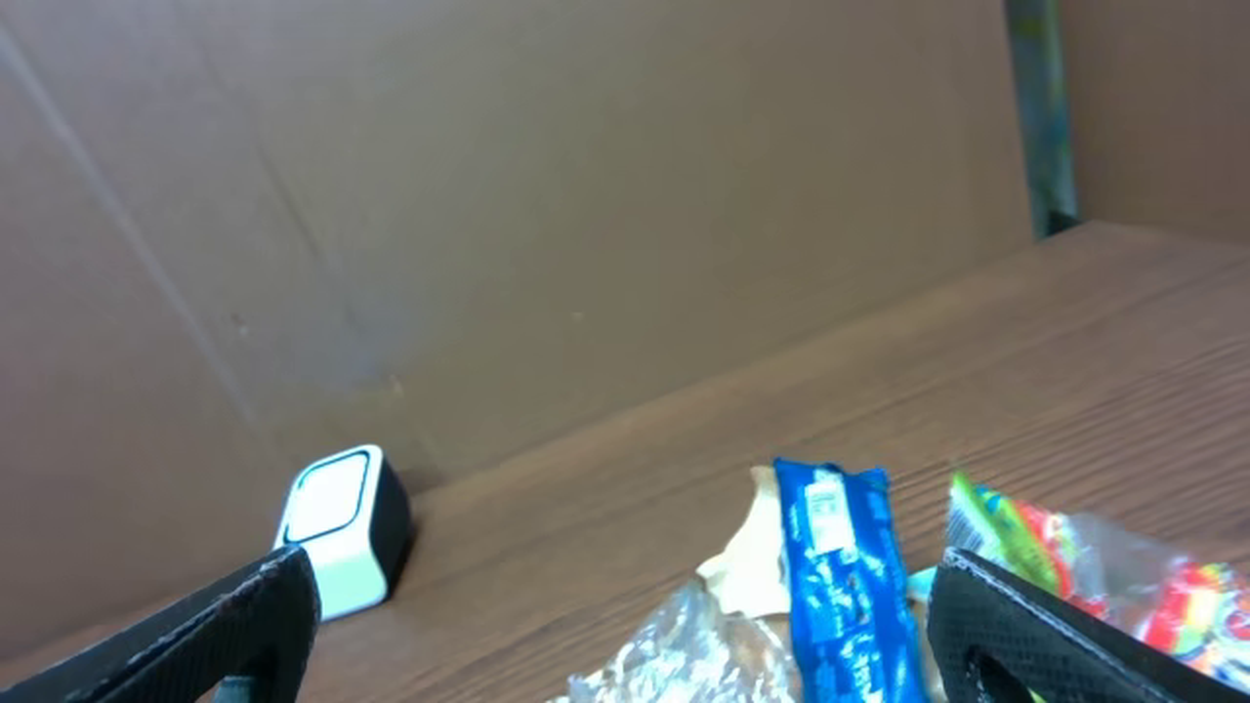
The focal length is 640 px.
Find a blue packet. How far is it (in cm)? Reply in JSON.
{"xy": [852, 625], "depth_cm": 25.7}
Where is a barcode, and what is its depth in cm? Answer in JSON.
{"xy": [831, 528], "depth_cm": 28.8}
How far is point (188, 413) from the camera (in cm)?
62.1
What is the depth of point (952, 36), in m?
0.590
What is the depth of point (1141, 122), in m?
0.566
